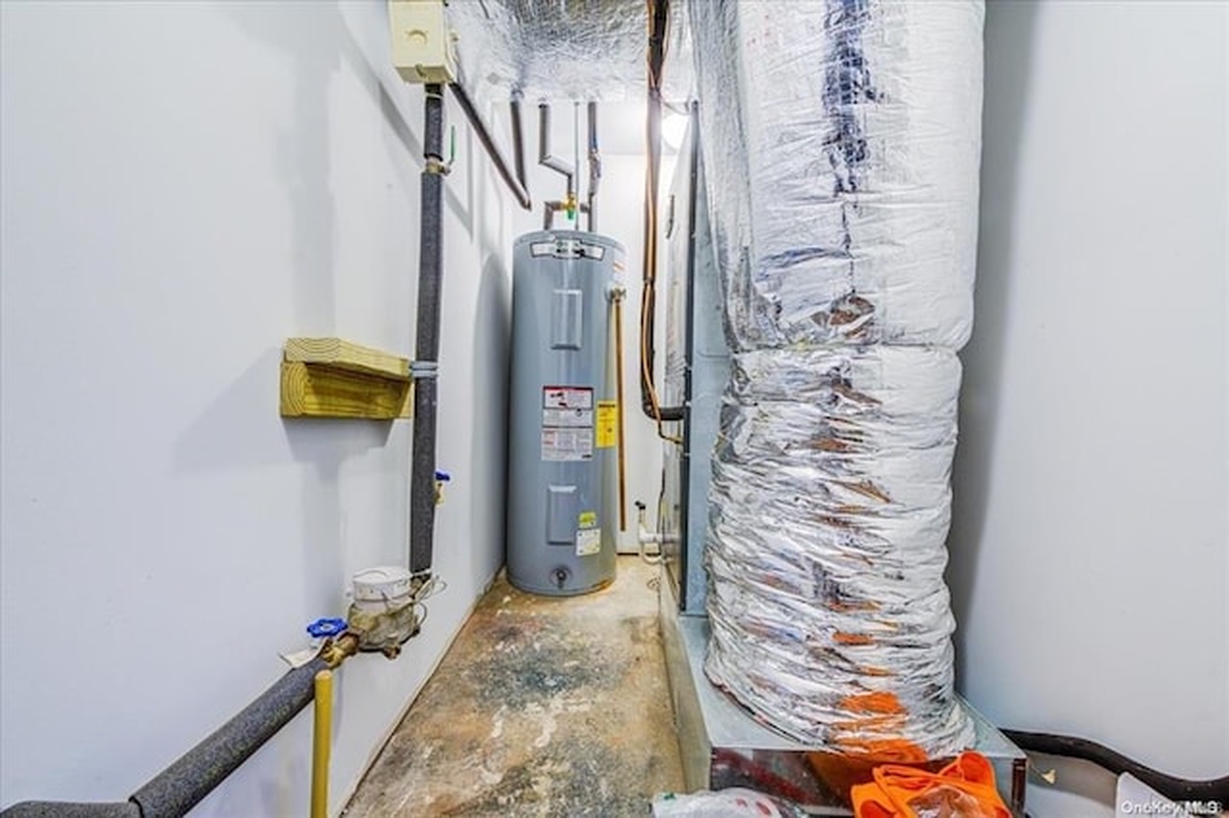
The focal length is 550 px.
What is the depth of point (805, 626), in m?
0.942
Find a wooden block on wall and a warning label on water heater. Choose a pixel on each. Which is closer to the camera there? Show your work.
Wooden block on wall: pixel (344, 381), depth: about 109.1 cm
Warning label on water heater: pixel (567, 423), depth: about 227.1 cm
Depths: 109.1 < 227.1
Answer: wooden block on wall
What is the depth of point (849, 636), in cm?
92.1
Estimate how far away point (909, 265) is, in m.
0.912
